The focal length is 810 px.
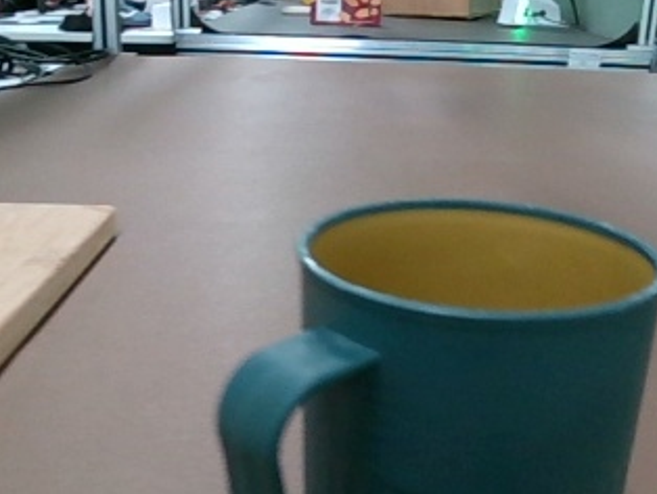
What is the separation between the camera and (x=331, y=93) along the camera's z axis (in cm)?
108.3

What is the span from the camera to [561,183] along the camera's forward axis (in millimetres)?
638

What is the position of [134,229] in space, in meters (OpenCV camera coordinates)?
(-0.119, -0.011, 0.498)

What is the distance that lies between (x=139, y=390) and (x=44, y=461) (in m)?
0.05

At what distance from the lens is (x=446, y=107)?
0.98m

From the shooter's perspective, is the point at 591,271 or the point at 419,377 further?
the point at 591,271

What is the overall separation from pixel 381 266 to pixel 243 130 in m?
0.64

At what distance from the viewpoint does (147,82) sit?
1.15 metres

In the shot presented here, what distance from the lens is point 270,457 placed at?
0.14m

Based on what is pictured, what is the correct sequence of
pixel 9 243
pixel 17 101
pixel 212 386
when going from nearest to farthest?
pixel 212 386
pixel 9 243
pixel 17 101

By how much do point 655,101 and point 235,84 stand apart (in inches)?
22.82

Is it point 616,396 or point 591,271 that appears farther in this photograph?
point 591,271

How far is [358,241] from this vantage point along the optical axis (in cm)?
20.0

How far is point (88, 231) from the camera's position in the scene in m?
0.44

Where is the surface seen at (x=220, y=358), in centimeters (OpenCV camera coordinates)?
(-4.5, 4.6, 33.6)

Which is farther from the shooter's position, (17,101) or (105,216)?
(17,101)

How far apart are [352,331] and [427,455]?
27 millimetres

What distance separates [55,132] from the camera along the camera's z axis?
2.566ft

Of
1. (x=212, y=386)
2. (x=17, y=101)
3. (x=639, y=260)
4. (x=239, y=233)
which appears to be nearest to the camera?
(x=639, y=260)

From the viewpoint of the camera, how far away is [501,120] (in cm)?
91.1

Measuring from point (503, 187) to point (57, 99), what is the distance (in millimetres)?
604

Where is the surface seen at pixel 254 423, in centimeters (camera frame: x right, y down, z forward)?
(-1.3, 3.1, 14.3)

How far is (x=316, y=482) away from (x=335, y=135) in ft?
2.15
